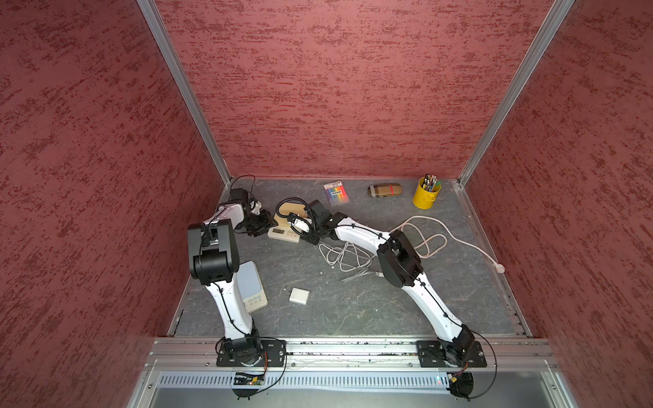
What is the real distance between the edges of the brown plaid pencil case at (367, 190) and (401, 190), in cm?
16.5
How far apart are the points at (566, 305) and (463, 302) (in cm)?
27.1
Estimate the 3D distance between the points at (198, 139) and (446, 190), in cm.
114.1
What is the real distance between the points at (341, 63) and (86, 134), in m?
0.72
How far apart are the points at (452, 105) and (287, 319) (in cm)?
99.9
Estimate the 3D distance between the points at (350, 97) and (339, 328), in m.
0.82
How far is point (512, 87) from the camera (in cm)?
88.9
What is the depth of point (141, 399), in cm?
68.7
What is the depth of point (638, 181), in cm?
54.8
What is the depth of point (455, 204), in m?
1.15
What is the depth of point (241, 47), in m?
0.81
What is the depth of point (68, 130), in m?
0.52
